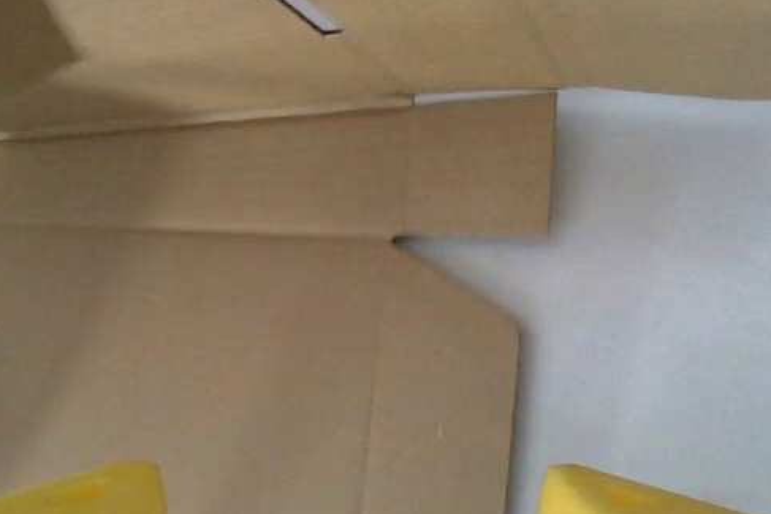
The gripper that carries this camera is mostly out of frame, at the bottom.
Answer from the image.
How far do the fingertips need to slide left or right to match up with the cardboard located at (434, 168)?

From here, 3.0 cm to the right.

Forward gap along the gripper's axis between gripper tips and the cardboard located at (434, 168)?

I'd say 14.8 cm.

